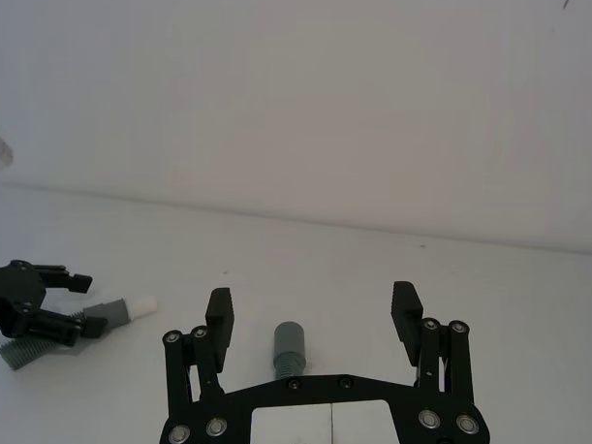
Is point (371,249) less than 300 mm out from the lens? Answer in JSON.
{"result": false}
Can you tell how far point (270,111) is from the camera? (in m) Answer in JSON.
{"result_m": 0.539}
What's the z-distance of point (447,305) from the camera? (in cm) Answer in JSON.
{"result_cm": 42.8}
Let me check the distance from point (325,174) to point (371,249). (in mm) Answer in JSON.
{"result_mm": 139}
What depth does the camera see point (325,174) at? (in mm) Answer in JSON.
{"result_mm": 574}
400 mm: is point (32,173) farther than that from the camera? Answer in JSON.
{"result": true}
